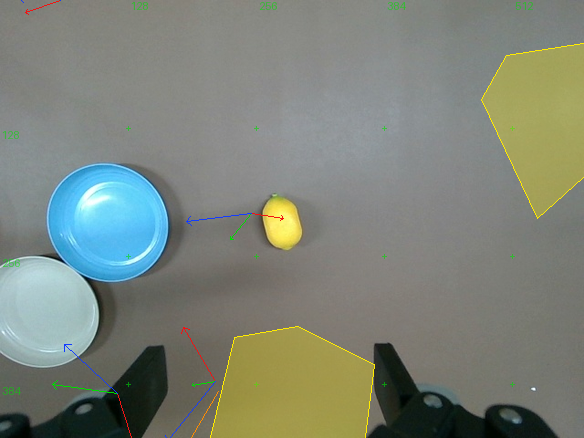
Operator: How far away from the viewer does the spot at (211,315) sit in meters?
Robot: 0.633 meters from the camera.
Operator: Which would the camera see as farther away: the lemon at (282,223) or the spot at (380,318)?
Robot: It would be the spot at (380,318).
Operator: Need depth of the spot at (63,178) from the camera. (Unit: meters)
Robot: Depth: 0.595 meters.
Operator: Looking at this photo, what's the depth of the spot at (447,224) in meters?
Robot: It's about 0.620 meters away.
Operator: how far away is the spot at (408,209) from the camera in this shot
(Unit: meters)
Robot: Around 0.615 meters.
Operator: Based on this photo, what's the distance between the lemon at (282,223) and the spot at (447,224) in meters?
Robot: Straight line: 0.296 meters.
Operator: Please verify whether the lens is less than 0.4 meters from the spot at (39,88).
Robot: nope
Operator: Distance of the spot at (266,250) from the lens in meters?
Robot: Depth: 0.620 meters.
